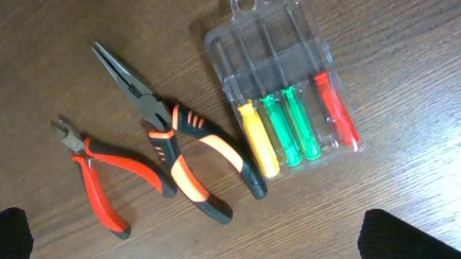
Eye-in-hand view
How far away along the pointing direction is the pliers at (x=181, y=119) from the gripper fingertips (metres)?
0.149
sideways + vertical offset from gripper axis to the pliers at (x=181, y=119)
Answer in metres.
left by 0.010, down by 0.045
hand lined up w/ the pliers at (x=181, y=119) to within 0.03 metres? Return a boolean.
false
